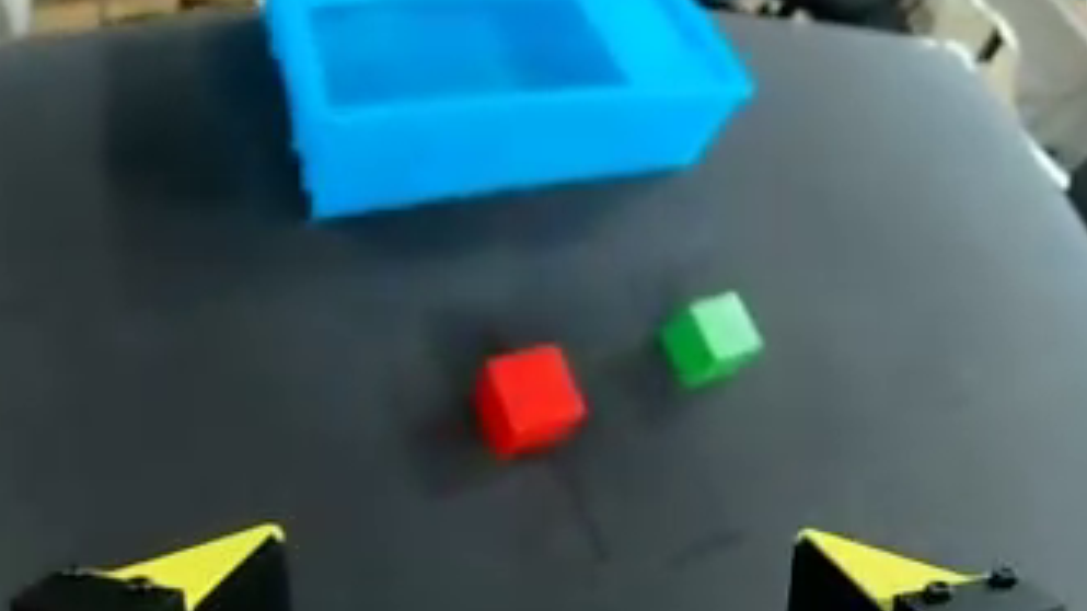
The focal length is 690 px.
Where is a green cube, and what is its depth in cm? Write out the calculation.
Pixel: (710, 336)
Edges: (669, 359), (749, 320)
Span in pixels = sqrt((749 - 669)^2 + (359 - 320)^2) = 89 px
Real span: about 4.1 cm
Depth = focal length * real span / span in pixels = 690 * 4.1 / 89 = 31.8 cm
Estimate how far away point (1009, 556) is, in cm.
33.0
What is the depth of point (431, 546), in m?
0.24
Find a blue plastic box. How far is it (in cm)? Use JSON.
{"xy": [467, 47], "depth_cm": 39.0}
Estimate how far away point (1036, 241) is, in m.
0.53
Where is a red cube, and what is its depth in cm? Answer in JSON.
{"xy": [533, 408], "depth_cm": 25.7}
